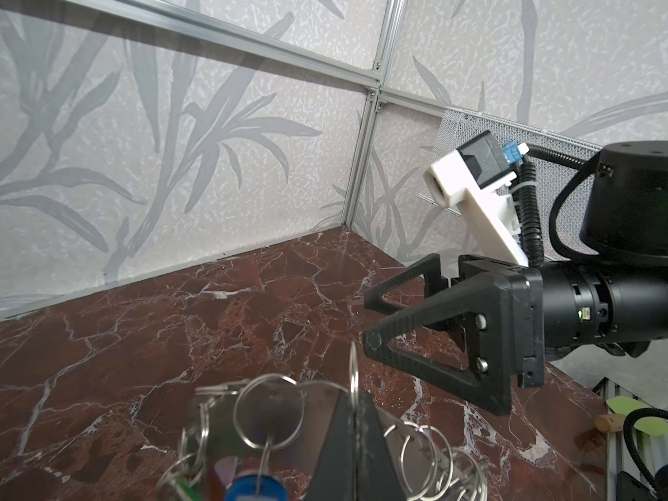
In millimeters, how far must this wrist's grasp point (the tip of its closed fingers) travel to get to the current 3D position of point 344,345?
409

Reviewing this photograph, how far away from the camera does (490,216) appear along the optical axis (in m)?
0.176

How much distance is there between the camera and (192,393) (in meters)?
0.381

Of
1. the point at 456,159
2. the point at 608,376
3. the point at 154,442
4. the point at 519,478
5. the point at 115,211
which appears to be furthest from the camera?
the point at 608,376

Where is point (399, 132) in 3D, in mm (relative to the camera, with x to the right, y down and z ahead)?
(180, -298, 748)

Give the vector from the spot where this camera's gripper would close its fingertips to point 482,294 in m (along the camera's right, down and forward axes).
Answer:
(0.070, -0.029, 0.044)

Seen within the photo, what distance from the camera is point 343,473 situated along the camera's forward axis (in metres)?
0.063

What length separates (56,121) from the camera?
1.329ft

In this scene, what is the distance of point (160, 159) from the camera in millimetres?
508

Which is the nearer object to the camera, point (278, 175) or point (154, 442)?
point (154, 442)

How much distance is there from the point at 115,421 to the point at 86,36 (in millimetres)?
447

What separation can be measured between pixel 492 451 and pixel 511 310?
1.198 feet

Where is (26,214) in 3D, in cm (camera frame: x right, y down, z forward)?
(-42.7, -4.7, 42.8)

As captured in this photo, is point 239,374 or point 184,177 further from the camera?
point 184,177

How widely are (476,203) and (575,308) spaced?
0.087 metres

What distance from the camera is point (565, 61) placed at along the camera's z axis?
1.586 feet

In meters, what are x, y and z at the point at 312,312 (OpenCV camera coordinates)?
(-0.038, 0.110, 0.540)

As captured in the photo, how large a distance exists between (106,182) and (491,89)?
29.02 inches

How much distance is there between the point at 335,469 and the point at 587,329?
18.9cm

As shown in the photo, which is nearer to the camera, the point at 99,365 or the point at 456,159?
the point at 456,159

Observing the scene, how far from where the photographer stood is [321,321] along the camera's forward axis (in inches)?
20.70

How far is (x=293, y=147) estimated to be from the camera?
68.2cm

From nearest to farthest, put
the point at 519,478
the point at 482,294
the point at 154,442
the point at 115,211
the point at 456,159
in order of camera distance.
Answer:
the point at 482,294 < the point at 456,159 < the point at 154,442 < the point at 519,478 < the point at 115,211

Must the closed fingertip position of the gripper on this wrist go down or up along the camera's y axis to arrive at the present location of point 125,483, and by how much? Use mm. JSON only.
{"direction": "down", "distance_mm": 166}

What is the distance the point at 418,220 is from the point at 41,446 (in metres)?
0.749

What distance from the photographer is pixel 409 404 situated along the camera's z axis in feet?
1.377

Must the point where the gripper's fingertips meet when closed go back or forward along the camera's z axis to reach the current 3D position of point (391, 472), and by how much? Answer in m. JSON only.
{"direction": "back", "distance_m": 0.032}
